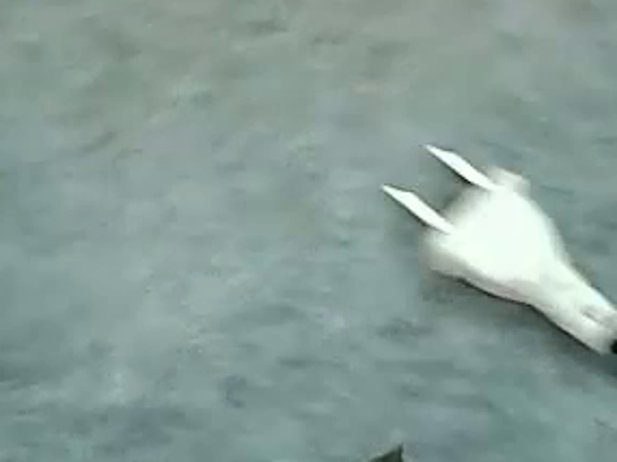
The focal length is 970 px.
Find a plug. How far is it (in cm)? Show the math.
Pixel: (492, 240)
Opposite edges: (488, 291), (533, 201)
Size in pixels = √((533 − 488)² + (291 − 201)²) = 101 px
True size ≈ 2.0 cm
Depth = focal length × true size / size in pixels = 970 × 2.0 / 101 = 19.2 cm
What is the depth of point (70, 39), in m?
0.23
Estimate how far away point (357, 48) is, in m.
0.23
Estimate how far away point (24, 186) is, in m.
0.22
